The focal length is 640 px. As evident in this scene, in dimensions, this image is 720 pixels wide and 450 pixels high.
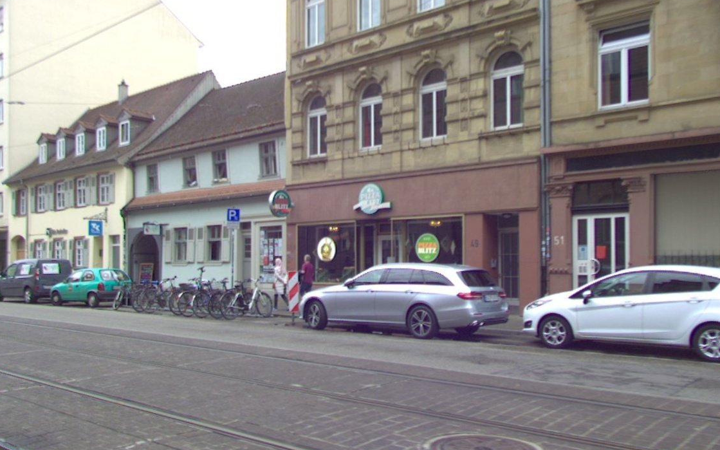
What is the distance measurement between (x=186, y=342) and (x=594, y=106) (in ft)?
36.6

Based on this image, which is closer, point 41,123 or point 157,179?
point 157,179

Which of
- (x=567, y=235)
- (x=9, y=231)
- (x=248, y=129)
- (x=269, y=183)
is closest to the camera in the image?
(x=567, y=235)

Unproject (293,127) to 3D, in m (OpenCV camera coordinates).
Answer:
(-2.36, -3.29, 22.50)

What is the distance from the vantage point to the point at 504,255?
18076 millimetres

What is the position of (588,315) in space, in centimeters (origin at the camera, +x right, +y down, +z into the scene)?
(388, 151, 1111)

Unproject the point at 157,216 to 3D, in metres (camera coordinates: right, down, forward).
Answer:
(-8.94, -0.34, 27.91)

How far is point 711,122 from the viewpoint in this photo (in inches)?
570

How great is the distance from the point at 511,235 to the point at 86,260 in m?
22.1

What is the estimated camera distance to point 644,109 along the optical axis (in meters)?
15.3

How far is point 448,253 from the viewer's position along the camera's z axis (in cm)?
1895

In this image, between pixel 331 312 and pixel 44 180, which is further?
pixel 44 180

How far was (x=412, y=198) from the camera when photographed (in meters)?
19.0

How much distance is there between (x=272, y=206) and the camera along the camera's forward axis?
21327mm

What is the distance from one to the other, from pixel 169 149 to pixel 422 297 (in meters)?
18.8

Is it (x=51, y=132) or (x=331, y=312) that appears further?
(x=51, y=132)

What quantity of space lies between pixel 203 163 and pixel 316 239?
22.9 ft

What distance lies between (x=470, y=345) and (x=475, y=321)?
1.49 feet

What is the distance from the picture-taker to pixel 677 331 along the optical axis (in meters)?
10.2

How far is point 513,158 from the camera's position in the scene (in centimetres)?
1716

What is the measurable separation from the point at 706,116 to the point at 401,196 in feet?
26.2

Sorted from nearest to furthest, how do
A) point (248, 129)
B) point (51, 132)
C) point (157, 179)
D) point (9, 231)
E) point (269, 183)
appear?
point (269, 183), point (248, 129), point (157, 179), point (9, 231), point (51, 132)

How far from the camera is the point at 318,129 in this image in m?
22.1
